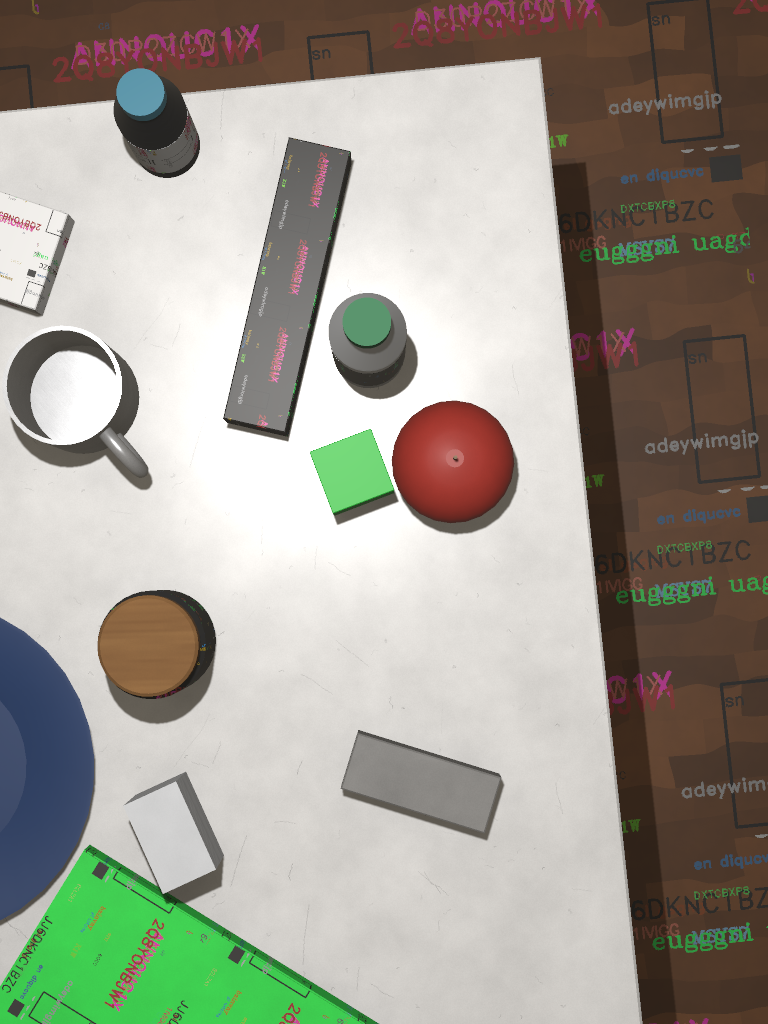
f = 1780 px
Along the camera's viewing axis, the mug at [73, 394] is 1.2 meters out.
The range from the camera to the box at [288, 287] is 1.2 meters.
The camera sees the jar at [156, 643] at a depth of 1.1 meters.
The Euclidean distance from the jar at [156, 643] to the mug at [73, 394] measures 0.2 meters.
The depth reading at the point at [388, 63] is 1.9 meters.
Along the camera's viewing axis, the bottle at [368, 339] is 1.1 meters out.
